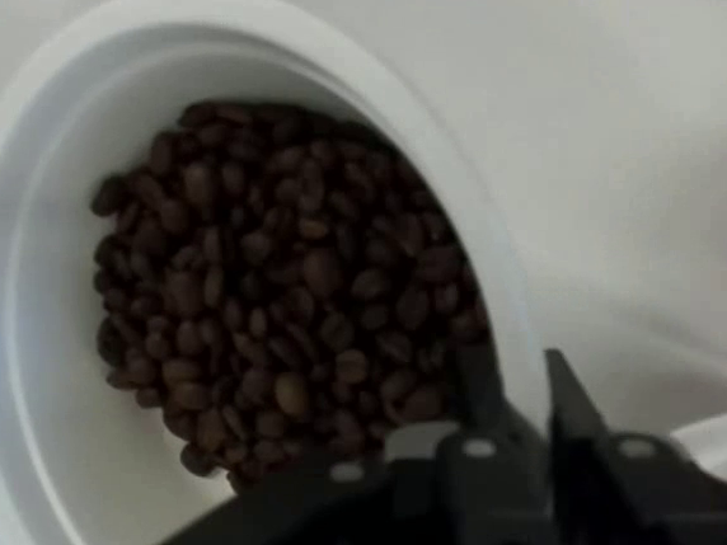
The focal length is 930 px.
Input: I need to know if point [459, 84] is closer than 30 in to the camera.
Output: Yes.
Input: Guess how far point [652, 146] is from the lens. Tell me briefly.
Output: Somewhere near 9.7 in.
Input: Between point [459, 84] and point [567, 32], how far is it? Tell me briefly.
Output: Best guess: 1.3 in.
